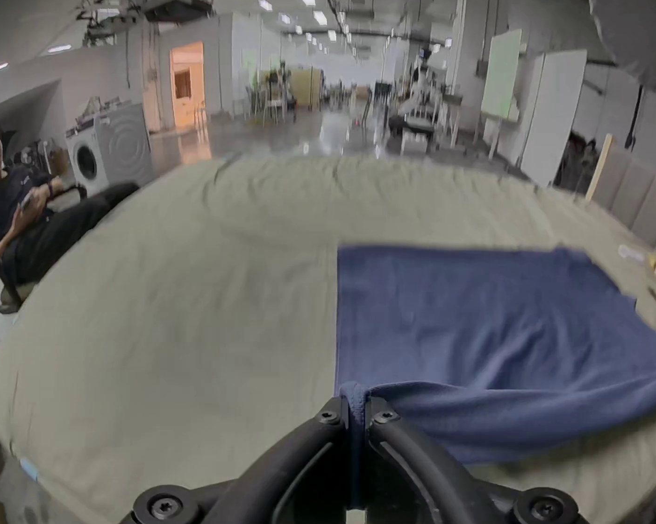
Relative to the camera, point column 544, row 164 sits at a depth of 224.7 centimeters.
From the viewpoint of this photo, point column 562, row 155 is 188.4 centimeters away.
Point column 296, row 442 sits 6.9 centimeters from the camera.
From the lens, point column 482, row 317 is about 33.1 centimeters away.
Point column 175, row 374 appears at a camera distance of 26.7 centimeters.
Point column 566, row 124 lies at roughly 174.8 centimeters from the camera.
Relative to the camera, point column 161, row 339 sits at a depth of 30.7 centimeters.
